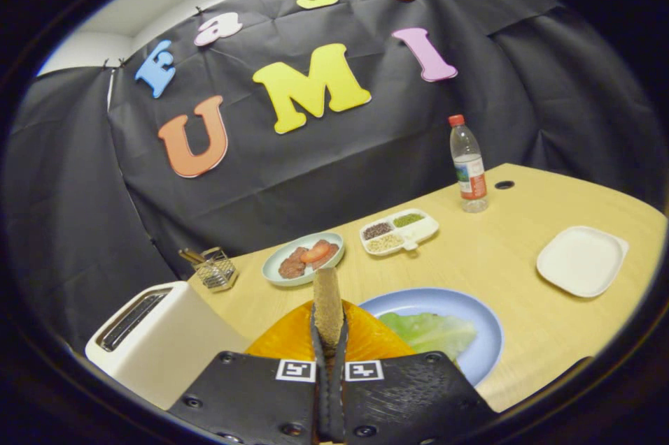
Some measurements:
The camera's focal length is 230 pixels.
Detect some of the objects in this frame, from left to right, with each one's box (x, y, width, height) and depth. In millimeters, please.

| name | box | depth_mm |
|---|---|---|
| colorful letter | [158, 96, 70, 82] | 713 |
| wire utensil basket | [194, 247, 45, 44] | 452 |
| colorful letter | [253, 43, 118, 91] | 676 |
| white divided dish | [262, 232, 82, 55] | 477 |
| brown meat slice | [279, 247, 29, 32] | 463 |
| white divided dish | [359, 208, 80, 48] | 437 |
| blue plate | [360, 288, 145, 98] | 200 |
| green lettuce leaf | [379, 313, 98, 47] | 175 |
| colorful letter | [392, 27, 66, 55] | 655 |
| plastic bottle | [449, 115, 39, 97] | 391 |

